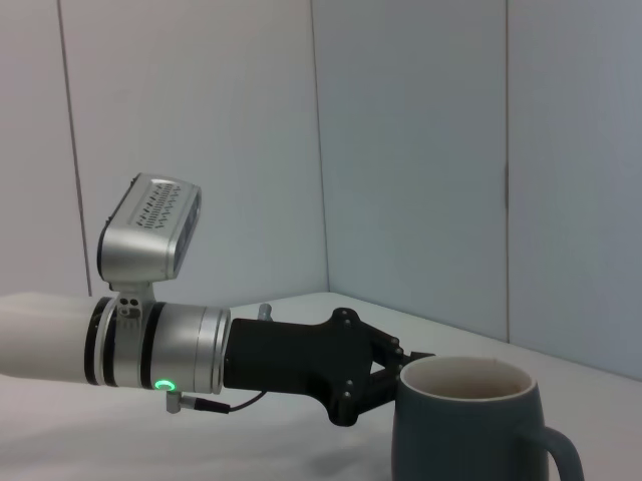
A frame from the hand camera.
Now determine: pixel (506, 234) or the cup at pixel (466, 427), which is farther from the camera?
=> pixel (506, 234)
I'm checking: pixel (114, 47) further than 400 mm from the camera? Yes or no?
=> yes
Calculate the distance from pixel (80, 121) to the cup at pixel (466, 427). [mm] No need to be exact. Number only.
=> 720
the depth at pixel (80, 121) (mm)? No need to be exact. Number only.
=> 849
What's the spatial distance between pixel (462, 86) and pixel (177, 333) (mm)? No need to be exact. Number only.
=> 488
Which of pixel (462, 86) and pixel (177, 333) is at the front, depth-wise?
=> pixel (177, 333)
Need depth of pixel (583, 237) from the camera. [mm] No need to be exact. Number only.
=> 618
